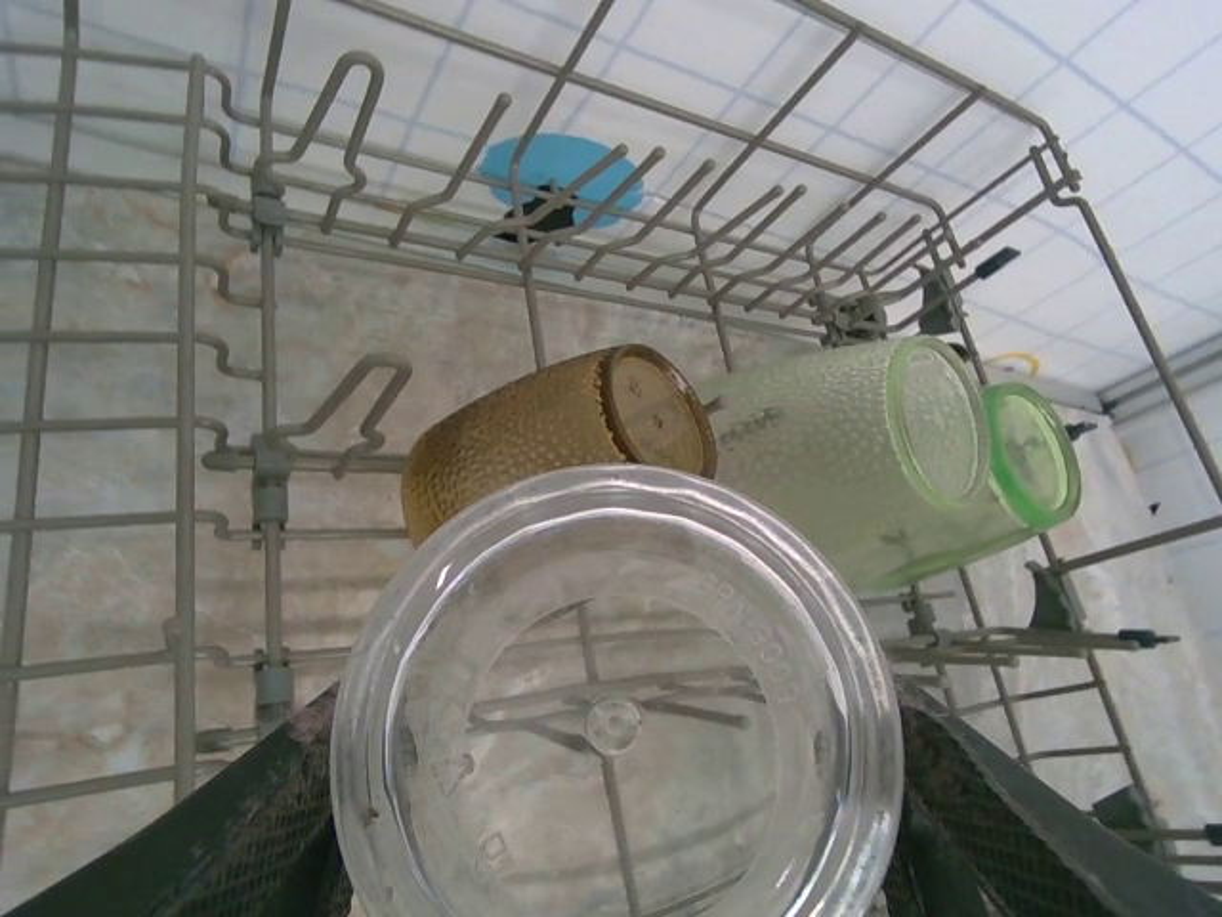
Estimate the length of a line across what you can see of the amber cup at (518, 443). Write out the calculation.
Physical size ≈ 9.6 cm
Edges: (404, 470), (698, 403)
Size in pixels = √((698 − 404)² + (470 − 403)²) = 302 px
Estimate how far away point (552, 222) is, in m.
0.403
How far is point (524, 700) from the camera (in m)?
0.097
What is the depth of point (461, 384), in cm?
34.0
